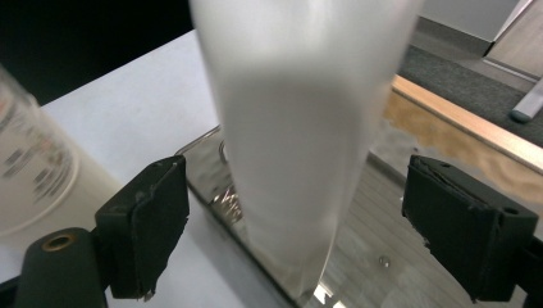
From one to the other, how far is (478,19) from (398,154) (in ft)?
4.762

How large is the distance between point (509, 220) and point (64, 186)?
0.504ft

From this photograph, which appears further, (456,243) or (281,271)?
(281,271)

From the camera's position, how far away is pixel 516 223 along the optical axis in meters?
0.062

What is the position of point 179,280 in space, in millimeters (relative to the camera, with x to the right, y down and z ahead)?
(-67, 93, 204)

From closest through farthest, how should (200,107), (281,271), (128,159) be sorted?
(281,271), (128,159), (200,107)

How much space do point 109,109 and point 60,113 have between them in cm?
5.6

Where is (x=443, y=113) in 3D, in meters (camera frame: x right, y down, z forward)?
(0.117, -0.027, 0.187)

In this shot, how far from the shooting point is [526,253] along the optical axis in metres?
0.063

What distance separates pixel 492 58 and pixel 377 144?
1475 millimetres

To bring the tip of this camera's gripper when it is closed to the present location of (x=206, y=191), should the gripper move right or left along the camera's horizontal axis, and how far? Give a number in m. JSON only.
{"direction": "left", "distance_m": 0.046}

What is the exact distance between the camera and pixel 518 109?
3.521ft

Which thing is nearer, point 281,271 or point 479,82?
point 281,271

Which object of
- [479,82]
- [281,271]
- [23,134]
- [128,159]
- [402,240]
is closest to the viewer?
[23,134]

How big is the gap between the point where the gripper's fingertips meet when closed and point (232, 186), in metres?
0.065

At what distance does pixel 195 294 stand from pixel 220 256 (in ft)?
0.102

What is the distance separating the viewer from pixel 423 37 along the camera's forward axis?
1.436 metres

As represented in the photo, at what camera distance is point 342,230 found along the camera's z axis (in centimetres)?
21.9

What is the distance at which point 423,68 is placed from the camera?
130.5cm

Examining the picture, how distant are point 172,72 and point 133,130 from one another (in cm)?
9.5

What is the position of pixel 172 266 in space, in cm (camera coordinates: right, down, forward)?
(-7.5, 8.5, 21.0)

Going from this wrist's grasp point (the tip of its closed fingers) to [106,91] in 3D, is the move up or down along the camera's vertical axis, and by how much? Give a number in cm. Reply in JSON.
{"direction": "up", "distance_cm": 8.0}

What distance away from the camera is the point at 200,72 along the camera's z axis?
343mm

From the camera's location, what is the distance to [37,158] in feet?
0.347

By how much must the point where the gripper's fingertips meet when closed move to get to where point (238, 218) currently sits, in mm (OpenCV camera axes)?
(-26, 29, 40)

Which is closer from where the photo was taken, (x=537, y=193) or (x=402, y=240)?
(x=537, y=193)

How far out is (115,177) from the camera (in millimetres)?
259
